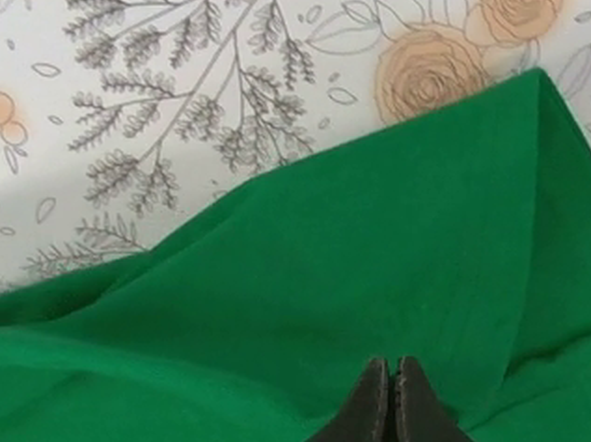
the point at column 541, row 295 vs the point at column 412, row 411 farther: point at column 541, row 295
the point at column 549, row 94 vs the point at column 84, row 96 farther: point at column 84, row 96
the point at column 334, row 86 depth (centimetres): 25.9
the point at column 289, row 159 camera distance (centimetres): 26.7
